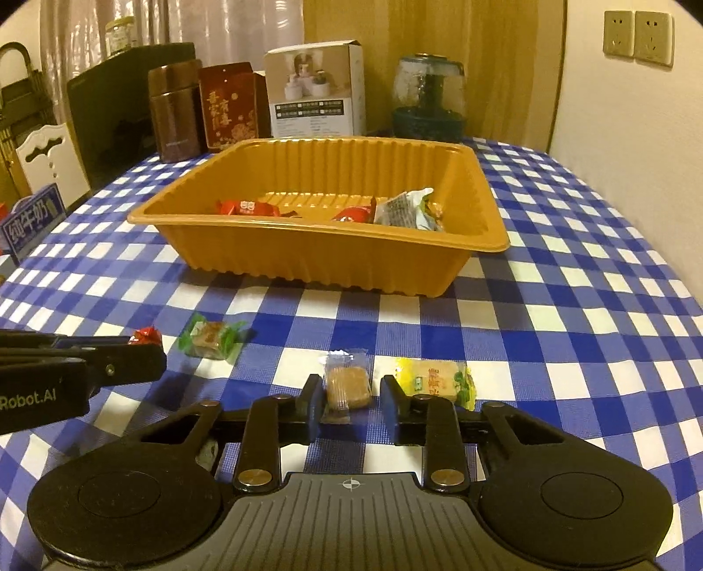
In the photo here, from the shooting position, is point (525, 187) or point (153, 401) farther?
point (525, 187)

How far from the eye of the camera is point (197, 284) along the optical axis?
0.246m

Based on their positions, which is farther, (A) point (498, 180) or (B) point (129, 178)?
(B) point (129, 178)

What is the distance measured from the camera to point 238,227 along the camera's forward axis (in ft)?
0.657

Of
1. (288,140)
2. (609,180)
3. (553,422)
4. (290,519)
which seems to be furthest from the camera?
(609,180)

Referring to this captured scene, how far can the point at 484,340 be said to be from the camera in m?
0.196

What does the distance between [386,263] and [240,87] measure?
1.496 ft

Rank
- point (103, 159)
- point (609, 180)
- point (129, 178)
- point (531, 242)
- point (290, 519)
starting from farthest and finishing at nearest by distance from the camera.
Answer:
point (103, 159), point (129, 178), point (609, 180), point (531, 242), point (290, 519)

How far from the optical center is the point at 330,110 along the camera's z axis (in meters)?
0.430

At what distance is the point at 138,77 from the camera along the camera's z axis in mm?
530

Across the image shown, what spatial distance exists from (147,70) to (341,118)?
1.885 ft

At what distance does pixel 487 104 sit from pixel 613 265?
16.90 inches

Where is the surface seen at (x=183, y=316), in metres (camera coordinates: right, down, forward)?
(-0.124, 0.009, 0.220)

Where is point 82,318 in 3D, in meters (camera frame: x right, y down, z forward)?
(-0.231, 0.013, 0.214)

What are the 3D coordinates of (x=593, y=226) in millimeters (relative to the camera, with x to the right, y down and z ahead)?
(300, -95, 318)

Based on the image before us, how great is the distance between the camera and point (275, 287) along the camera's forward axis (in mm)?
238

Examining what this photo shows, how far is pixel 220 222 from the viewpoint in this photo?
190 millimetres

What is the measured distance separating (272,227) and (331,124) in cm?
34.7

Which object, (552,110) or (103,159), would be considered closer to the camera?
(552,110)

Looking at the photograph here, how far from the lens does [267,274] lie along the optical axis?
0.242 meters

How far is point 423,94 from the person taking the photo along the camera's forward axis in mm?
415

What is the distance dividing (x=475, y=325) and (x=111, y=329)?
0.269 m

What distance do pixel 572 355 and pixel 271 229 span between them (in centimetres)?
21.3
